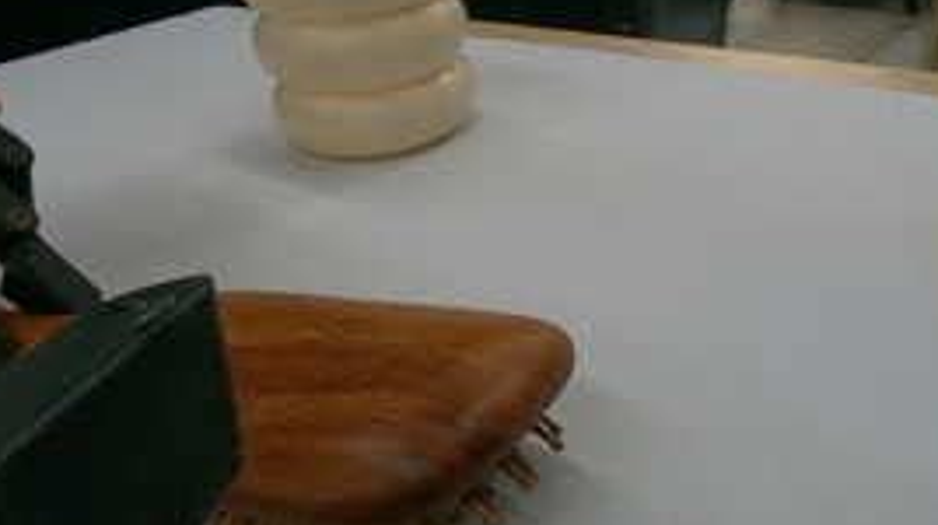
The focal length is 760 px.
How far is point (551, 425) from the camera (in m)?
0.19
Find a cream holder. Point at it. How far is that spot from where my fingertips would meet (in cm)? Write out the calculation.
Where the fingertips would meet: at (612, 359), depth ≈ 11.2 cm
Cream holder: at (351, 29), depth ≈ 33.4 cm
Ahead = object depth − fingertip depth = 33.4 − 11.2 = 22.2 cm
Right of the fingertips ≈ -9.7 cm
Down from the fingertips ≈ -13.2 cm
Straight-line distance = √(ahead² + right² + down²) = √(22.2² + (-9.7)² + (-13.2)²) = 27.6 cm
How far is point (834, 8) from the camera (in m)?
3.21
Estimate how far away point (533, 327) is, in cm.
18.4
